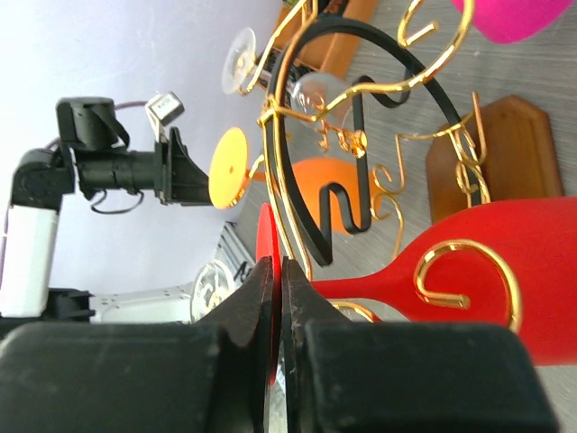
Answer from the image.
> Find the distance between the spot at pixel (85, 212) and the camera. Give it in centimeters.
Approximately 83.0 centimeters.
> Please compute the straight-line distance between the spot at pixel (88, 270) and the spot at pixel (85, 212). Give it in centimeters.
~16.4 centimeters
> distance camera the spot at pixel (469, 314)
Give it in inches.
Around 5.6 inches.
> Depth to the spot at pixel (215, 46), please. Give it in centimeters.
Roughly 78.3 centimeters from the viewpoint.
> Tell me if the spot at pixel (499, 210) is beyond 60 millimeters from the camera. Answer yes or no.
Yes.
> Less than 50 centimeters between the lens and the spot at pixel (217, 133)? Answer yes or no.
No.
